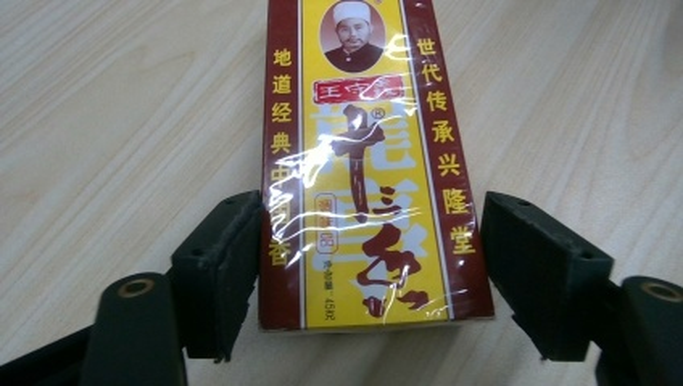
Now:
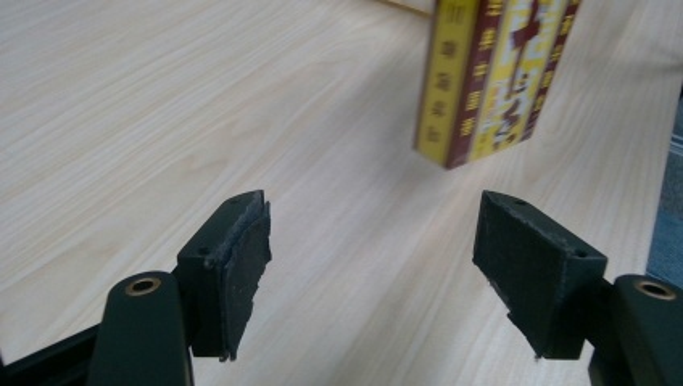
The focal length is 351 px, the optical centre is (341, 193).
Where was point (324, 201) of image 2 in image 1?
hidden
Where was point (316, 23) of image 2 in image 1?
out of view
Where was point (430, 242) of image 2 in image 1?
[511, 177]
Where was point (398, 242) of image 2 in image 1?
hidden
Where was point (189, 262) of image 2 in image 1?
on the gripper
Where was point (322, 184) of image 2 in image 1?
hidden
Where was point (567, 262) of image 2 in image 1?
on the gripper
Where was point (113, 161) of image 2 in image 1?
[30, 58]
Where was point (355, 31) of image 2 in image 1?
out of view
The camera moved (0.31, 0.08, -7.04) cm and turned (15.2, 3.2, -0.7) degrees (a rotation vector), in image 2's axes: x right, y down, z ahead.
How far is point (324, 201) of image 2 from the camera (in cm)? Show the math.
In image 1: hidden, so can't triangulate
Depth: about 20.9 cm
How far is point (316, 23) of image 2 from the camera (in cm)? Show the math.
In image 1: out of view, so can't triangulate
Depth: about 32.7 cm
